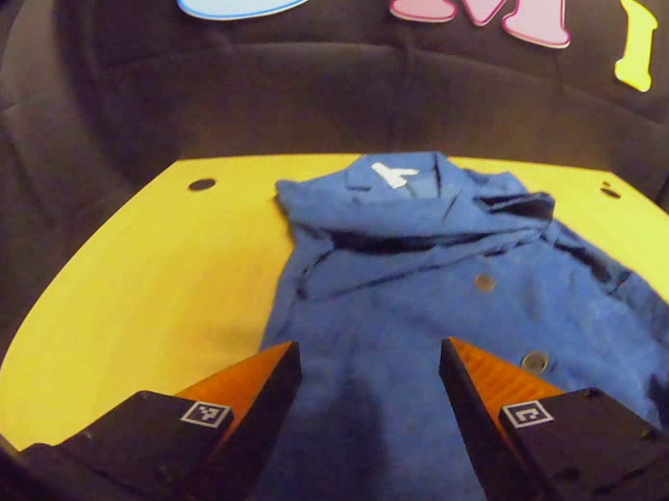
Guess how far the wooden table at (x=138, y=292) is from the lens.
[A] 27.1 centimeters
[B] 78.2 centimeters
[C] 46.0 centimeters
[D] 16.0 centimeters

A

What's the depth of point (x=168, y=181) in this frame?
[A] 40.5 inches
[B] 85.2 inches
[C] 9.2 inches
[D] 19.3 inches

D

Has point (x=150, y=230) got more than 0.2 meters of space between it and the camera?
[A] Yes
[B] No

A

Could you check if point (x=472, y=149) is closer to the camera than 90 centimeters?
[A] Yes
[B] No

A

